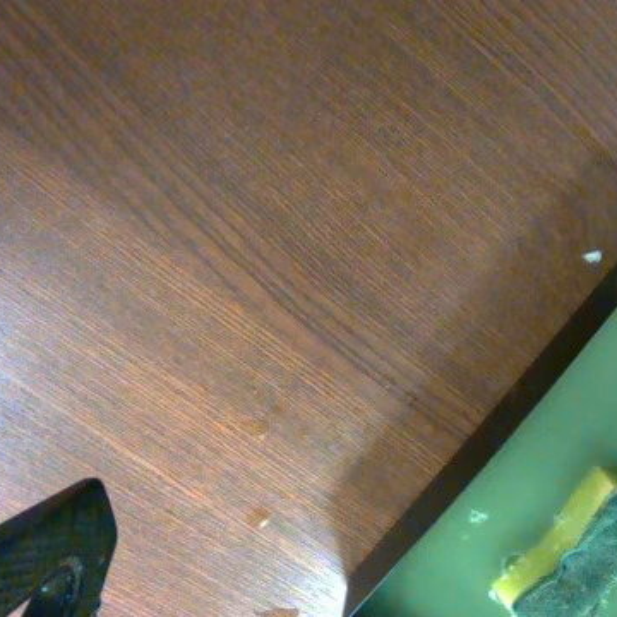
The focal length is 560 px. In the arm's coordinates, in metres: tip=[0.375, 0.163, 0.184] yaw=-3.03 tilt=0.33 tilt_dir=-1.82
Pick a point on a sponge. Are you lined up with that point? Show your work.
Sponge: pixel (600, 545)
Going straight down, the gripper lands at: (343, 322)
Offset right in the picture ~ 0.135 m
Offset up in the picture ~ -0.118 m
Picture right, in the arm's axes = (cos(yaw), sin(yaw)) = (cos(-3.03), sin(-3.03)) = (-0.994, -0.111)
Picture up, in the arm's axes = (-sin(yaw), cos(yaw)) = (0.111, -0.994)
Move = offset right * picture right + offset up * picture up = 0.135 * (-0.994, -0.111) + (-0.118) * (0.111, -0.994) = (-0.147, 0.102) m
Target = tip + move = (0.375, 0.163) + (-0.147, 0.102) = (0.228, 0.265) m
Length of the move = sqrt((-0.147)**2 + 0.102**2) = 0.179 m
Lined up (within 0.02 m)? 0.179 >= 0.02, so no
